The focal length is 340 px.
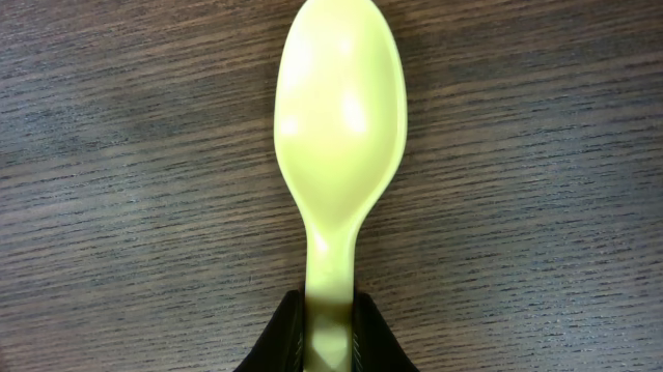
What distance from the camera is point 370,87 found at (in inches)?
3.30

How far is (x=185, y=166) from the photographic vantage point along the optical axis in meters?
0.09

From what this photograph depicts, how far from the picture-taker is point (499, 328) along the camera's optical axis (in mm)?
99

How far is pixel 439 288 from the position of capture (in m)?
0.10

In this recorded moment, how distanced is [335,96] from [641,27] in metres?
0.08

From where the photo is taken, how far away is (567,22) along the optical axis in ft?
0.29

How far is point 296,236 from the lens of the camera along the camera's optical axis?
96 mm

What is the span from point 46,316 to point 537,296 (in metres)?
0.15

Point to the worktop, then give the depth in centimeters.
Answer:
[539, 206], 9.4 centimeters

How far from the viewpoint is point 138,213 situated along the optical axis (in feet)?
0.31

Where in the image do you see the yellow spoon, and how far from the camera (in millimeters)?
(339, 122), 85 millimeters

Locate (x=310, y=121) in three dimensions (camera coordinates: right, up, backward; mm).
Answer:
(-5, 16, -86)

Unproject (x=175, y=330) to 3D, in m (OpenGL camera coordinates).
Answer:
(-0.047, -0.043, -0.100)

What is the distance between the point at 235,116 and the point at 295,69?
0.02 metres

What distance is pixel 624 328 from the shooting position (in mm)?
98

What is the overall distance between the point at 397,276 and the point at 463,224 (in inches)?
0.93
